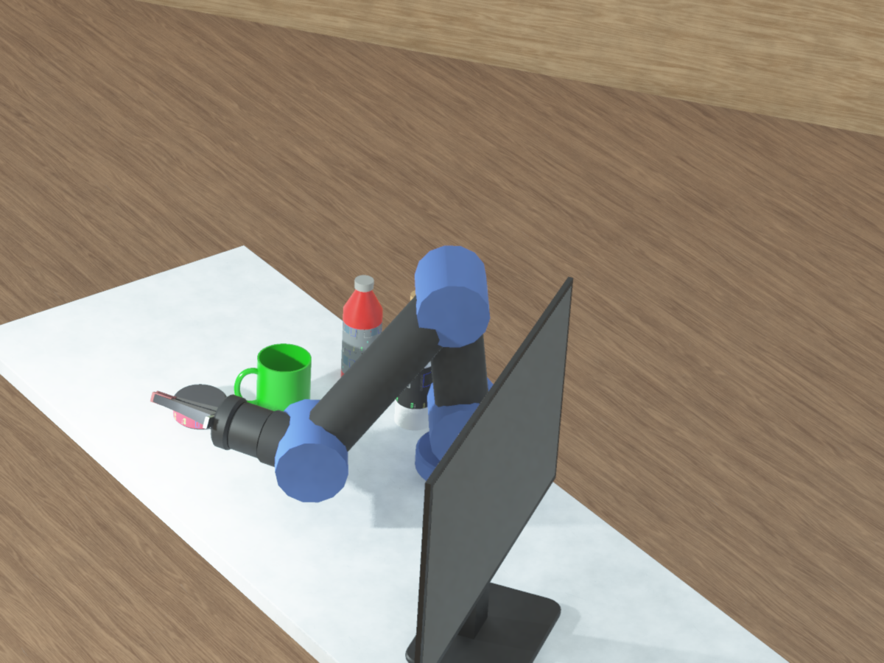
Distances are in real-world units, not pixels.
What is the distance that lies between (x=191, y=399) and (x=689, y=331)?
1901 mm

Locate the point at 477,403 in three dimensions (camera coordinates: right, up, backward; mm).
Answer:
(54, -108, -4382)

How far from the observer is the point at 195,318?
189.29 inches

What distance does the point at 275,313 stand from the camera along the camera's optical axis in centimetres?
483.4

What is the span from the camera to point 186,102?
696.6 cm

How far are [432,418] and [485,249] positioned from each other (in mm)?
2083

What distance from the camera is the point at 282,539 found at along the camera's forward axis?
14.109 feet

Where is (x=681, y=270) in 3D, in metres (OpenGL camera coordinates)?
(0.527, 0.134, -6.417)

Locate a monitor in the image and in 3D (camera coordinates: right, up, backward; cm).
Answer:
(493, 509), at (7.1, -24.4, -400.1)

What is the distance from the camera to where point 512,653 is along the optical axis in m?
4.085

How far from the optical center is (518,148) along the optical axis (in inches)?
269.98

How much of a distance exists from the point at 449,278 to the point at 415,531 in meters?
0.387

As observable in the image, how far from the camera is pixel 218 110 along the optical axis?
6.942 m

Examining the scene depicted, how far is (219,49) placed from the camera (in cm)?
721.2

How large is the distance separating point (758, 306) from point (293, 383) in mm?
2023

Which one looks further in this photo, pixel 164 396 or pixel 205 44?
pixel 205 44

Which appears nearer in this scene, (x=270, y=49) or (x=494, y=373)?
(x=494, y=373)

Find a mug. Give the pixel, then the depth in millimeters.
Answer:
[280,376], 4497 millimeters

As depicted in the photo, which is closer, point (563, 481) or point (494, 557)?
point (494, 557)
